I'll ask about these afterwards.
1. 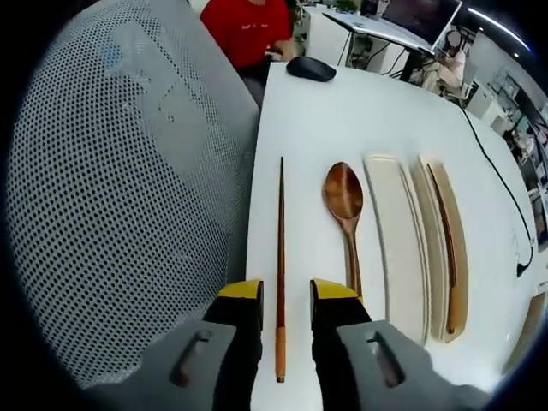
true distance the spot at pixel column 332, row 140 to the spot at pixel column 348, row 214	10.3 centimetres
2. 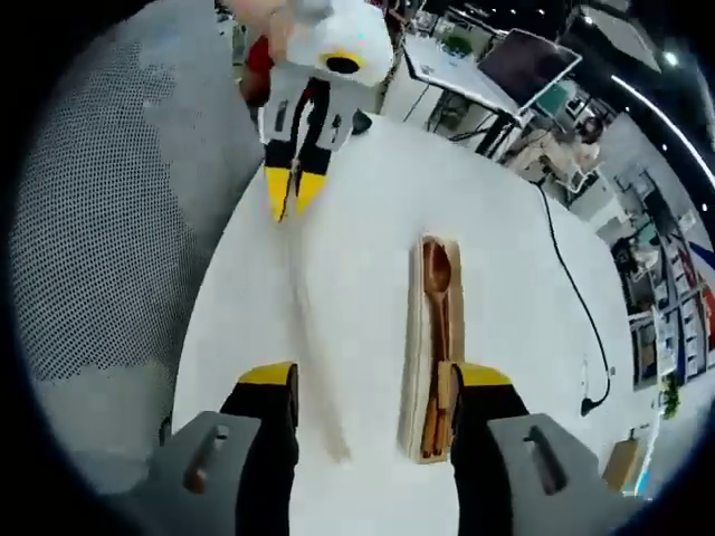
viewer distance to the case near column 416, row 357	19.3 centimetres
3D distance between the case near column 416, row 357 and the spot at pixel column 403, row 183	23.4 centimetres
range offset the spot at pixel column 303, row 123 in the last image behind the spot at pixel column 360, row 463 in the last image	18.7 centimetres
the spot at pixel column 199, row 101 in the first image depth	13.5 centimetres
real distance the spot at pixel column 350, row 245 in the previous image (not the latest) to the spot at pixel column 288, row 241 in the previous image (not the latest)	5.7 centimetres
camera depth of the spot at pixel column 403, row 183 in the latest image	32.1 centimetres
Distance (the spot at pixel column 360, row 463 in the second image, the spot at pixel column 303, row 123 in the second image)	45.7 centimetres
